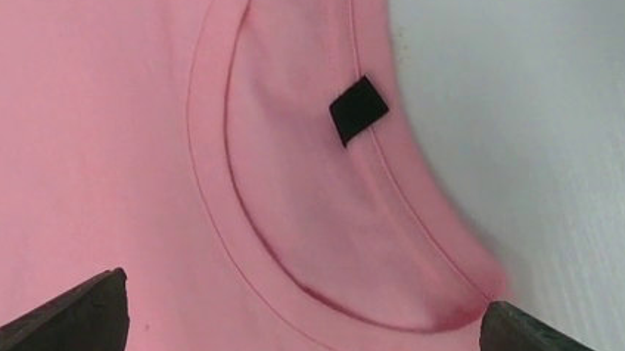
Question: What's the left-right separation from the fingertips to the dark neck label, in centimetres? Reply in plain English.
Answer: Estimate: 2.1 cm right.

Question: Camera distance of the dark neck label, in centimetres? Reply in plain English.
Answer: Looks like 23.2 cm.

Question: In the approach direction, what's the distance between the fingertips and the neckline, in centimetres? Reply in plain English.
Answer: Looks like 5.8 cm.

